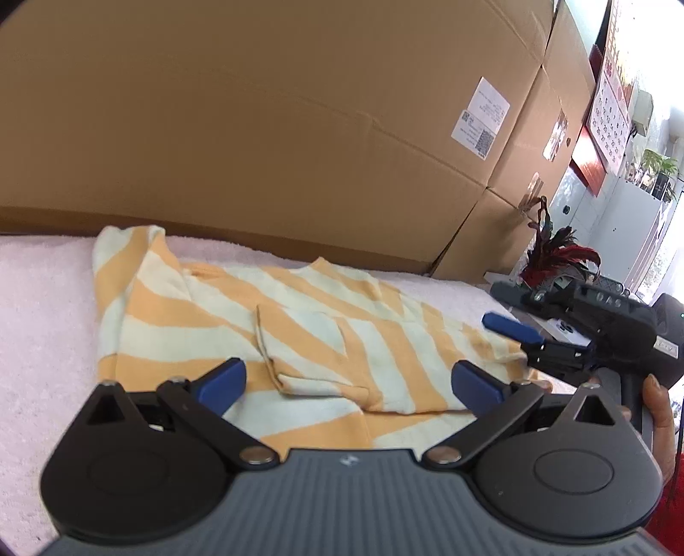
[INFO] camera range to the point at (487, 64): 11.2in.
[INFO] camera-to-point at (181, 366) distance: 5.7in.
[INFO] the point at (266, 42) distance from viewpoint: 7.5in.
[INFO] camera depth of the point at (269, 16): 6.9in.
